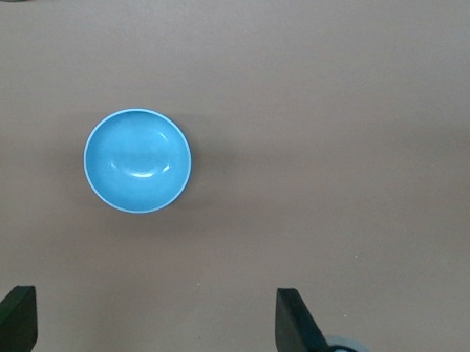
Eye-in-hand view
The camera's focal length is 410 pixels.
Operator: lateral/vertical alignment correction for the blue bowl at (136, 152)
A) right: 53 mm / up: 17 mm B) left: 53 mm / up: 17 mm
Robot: B) left: 53 mm / up: 17 mm
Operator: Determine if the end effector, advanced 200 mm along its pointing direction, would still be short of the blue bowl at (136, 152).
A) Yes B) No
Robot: A) Yes
